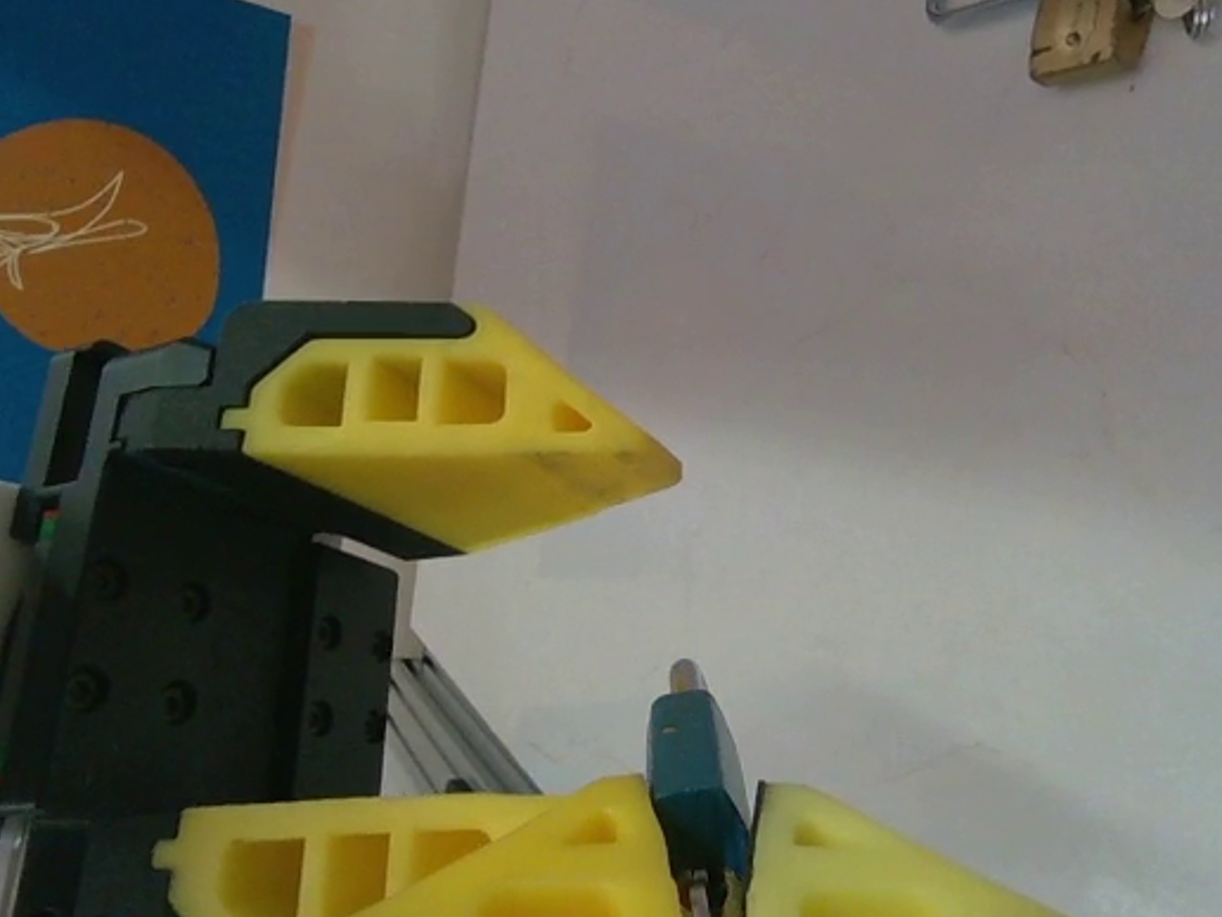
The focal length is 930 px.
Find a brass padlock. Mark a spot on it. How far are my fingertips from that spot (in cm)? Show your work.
Where the fingertips would meet: pixel (716, 837), depth: about 9.4 cm
Brass padlock: pixel (1095, 17), depth: about 22.2 cm
Ahead = object depth - fingertip depth = 22.2 - 9.4 = 12.8 cm
Right of the fingertips: about 9.3 cm
Down from the fingertips: about -15.1 cm
Straight-line distance = sqrt(ahead^2 + right^2 + down^2) = sqrt(12.8^2 + 9.3^2 + (-15.1)^2) = 21.9 cm
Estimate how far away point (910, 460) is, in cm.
28.2
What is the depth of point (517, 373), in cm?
14.0
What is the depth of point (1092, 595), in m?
0.226
